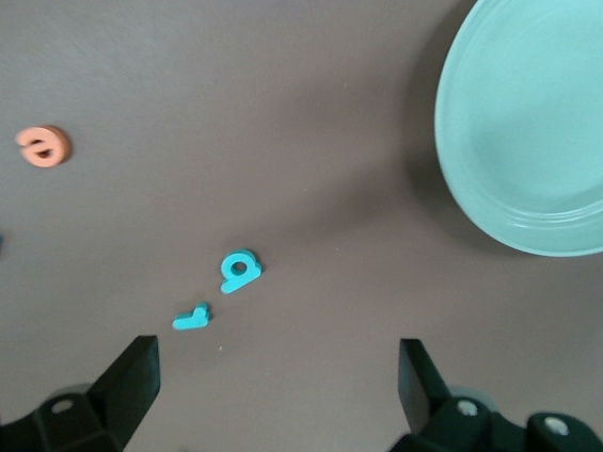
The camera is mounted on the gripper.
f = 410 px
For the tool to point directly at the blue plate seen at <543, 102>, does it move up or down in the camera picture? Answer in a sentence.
To aim directly at the blue plate seen at <543, 102>, the end effector must shift, in its own camera frame, up.

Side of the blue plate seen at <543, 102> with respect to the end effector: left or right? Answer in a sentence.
With the gripper as reference, the blue plate seen at <543, 102> sits to the right.

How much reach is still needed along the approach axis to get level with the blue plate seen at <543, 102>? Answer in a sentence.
Looking down the gripper's axis, the fingertips are behind the blue plate seen at <543, 102> by 11.3 cm.

